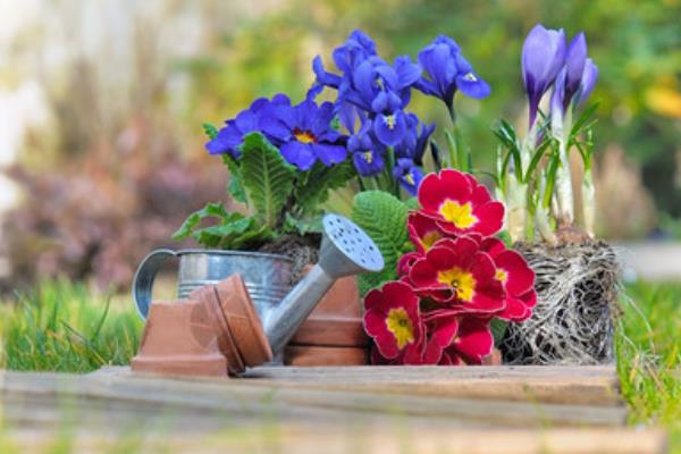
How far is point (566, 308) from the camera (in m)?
2.34
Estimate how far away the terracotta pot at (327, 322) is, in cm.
224.4
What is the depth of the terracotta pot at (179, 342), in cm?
188.9
